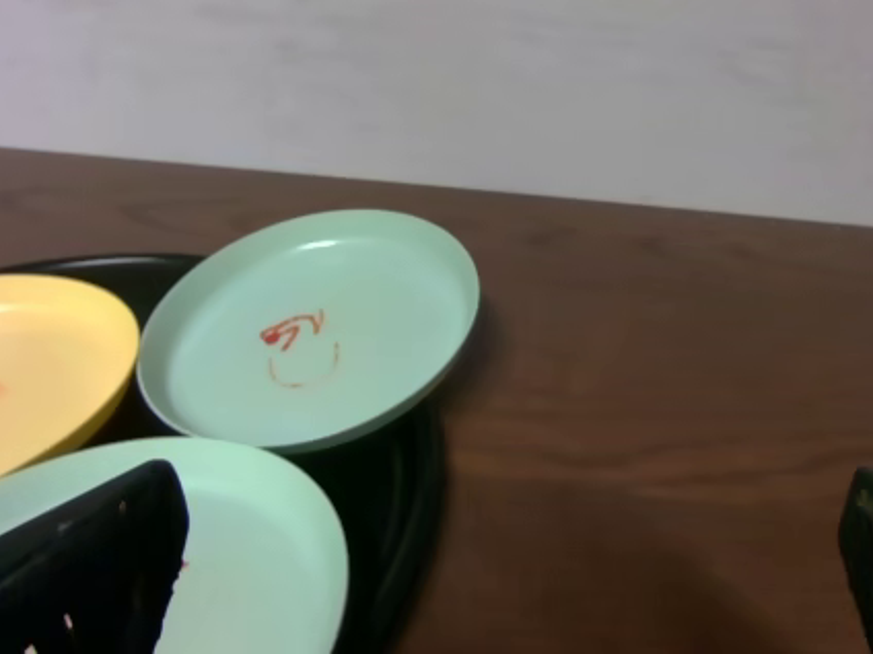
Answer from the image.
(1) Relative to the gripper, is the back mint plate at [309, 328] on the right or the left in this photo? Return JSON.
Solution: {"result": "left"}
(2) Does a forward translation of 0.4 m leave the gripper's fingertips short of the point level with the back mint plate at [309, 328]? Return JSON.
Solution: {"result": false}
